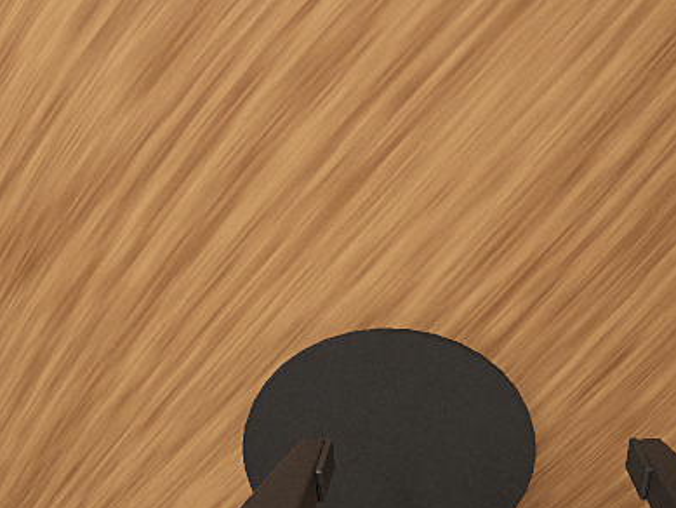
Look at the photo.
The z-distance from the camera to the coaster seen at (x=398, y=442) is 20.1 centimeters.
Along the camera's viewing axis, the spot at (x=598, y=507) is 21.0 centimeters out.
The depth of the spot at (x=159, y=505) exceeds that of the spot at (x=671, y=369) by 3.2 centimeters.
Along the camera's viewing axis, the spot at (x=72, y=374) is 20.8 centimeters out.
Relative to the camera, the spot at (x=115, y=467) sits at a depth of 21.9 centimeters.
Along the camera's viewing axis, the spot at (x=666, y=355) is 18.9 centimeters out.
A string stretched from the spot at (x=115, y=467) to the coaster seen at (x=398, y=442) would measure 10.8 centimeters.
